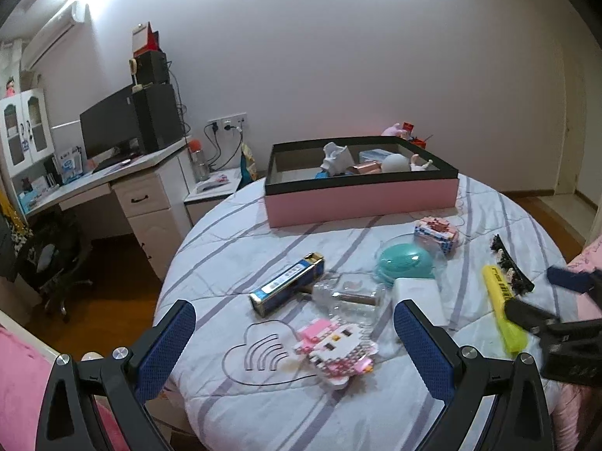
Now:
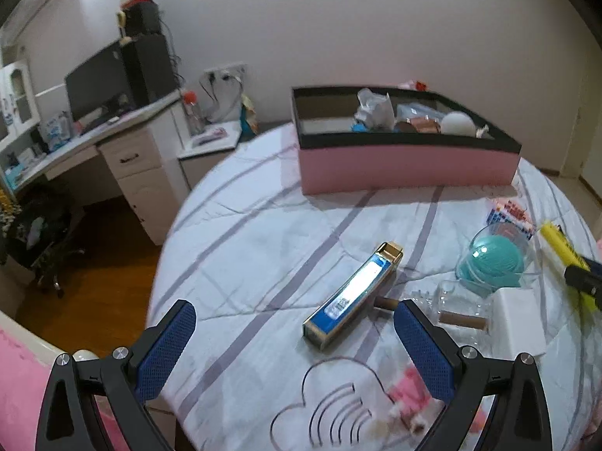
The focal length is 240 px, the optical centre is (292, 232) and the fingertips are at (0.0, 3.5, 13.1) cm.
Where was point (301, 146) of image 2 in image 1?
[267, 193]
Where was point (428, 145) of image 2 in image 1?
[369, 183]
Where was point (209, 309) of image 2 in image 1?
[198, 294]
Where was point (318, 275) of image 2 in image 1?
[267, 275]
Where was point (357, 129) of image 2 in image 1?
[319, 176]
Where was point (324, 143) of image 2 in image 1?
[284, 190]
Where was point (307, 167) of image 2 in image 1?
[271, 208]
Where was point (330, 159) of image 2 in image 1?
[288, 201]
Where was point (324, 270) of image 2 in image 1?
[272, 272]
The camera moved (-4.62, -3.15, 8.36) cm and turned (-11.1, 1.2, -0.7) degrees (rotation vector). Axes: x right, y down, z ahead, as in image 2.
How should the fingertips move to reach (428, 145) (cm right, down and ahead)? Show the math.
Same point in image 1: (369, 183)
Lens distortion: too large to triangulate
Depth ≈ 18.6 cm
Right of the camera ≈ 12.6 cm
Down from the camera ≈ -8.1 cm
Offset = (right, down, depth) − fingertips = (12.6, -8.1, 18.6) − (0.0, 3.5, 13.1) = (12.6, -11.6, 5.5) cm
Between the fingers? no
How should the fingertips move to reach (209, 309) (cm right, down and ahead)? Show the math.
Same point in image 1: (198, 294)
Lens distortion: small
Without the rotation = (198, 294) rotated by (11.1, -1.2, 0.7) degrees = (195, 245)
Parallax in y = 245 − 309 = -64 px
Pixels from centre = 245 − 232 = 13 px
Depth = (focal length × move down − pixels from centre × move ahead) ÷ parallax = (240 × (-3.15) − 13 × 8.36) ÷ (-64) = (-756 − 108.68) ÷ (-64) = -864.68 ÷ (-64) = 13.5 cm
Right of the camera ≈ -5.1 cm
Down from the camera ≈ 4.7 cm
Offset = (right, down, depth) − fingertips = (-5.1, 4.7, 13.5) − (0.0, 3.5, 13.1) = (-5.1, 1.2, 0.4) cm
Between the fingers? no
